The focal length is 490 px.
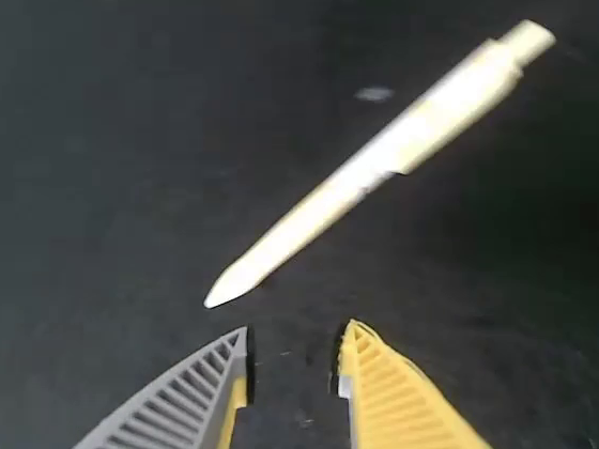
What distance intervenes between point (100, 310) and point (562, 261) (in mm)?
201

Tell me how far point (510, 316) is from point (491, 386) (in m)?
0.03

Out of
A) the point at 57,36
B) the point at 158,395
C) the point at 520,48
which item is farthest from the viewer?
the point at 57,36

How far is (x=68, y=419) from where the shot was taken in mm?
251

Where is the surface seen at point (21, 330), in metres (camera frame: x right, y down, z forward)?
(-0.151, 0.058, 0.259)

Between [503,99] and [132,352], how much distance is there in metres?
0.19

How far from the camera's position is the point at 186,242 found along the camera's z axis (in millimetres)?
214

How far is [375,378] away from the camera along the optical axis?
113 millimetres

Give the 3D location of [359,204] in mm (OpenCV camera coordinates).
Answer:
(23, -7, 185)

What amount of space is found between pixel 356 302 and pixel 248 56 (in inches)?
4.21

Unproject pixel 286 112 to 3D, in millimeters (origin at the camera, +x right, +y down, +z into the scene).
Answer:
(-5, -44, 193)

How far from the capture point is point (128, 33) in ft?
0.71

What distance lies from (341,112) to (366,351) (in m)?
0.10

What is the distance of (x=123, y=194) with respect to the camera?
22.5cm

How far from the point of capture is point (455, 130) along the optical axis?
0.17m

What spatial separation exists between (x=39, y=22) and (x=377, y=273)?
203 millimetres

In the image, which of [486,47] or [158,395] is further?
[486,47]

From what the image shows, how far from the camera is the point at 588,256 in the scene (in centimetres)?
16.1

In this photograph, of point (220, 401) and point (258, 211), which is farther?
point (258, 211)

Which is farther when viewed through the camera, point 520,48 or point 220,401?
point 520,48

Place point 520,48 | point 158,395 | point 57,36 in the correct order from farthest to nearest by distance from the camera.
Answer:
point 57,36 → point 520,48 → point 158,395

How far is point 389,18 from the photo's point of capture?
0.18 metres

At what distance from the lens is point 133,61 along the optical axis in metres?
0.22
